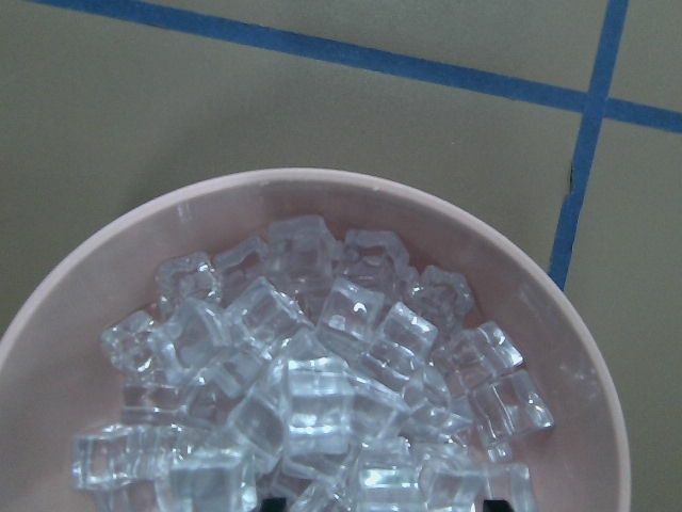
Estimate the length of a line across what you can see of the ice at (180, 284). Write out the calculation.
True size ≈ 2.2 cm
Opposite edges: (158, 292), (214, 274)
Apparent size = sqrt((214 - 158)^2 + (292 - 274)^2) = 59 px
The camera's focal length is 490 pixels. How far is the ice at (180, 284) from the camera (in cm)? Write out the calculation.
Depth = focal length * true size / apparent size = 490 * 2.2 / 59 = 18.3 cm
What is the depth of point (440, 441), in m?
0.193
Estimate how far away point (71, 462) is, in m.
0.184
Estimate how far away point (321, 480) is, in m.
0.187
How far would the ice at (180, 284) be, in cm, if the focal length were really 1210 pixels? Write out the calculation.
Depth = focal length * true size / apparent size = 1210 * 2.2 / 59 = 45.1 cm
